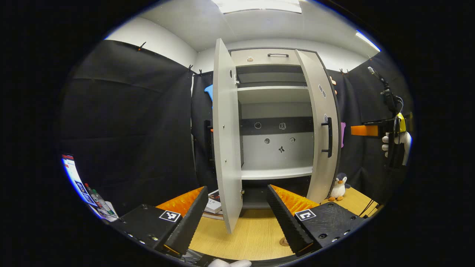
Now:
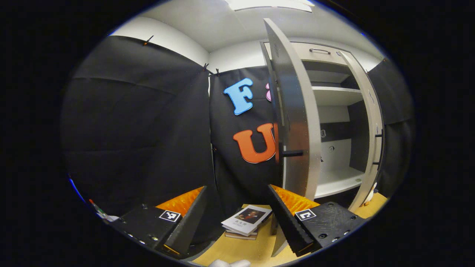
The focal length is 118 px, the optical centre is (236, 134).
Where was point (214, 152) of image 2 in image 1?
[194, 142]
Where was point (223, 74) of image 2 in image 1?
[206, 74]
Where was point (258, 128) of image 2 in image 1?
hidden
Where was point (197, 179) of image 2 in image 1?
[179, 164]
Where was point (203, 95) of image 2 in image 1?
[186, 93]
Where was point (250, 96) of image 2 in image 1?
hidden
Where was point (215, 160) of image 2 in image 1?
[195, 149]
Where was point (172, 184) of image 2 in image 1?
[158, 168]
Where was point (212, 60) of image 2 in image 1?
[199, 60]
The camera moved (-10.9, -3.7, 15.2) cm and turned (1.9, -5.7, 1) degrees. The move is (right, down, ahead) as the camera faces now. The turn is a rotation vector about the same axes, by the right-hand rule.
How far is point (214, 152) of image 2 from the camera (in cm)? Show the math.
Same point in image 1: (194, 142)
Lens distortion: small
Corrected for the turn = (194, 142) rotated by (-1.9, 5.7, -1) degrees = (207, 146)
Disparity in x = 207 - 214 = -7 px, too small to triangulate
Estimated depth ~ 99.8 cm
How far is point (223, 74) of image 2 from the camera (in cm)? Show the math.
Same point in image 1: (206, 74)
Lens distortion: too large to triangulate
Estimated depth ~ 99.2 cm
